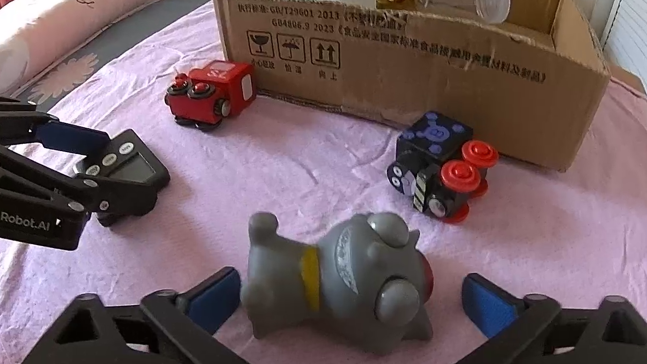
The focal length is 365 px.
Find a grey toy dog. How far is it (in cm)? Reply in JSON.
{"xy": [337, 284], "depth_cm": 11.3}
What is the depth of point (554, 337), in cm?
7.3
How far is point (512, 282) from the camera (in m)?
0.157
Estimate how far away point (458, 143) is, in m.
0.181
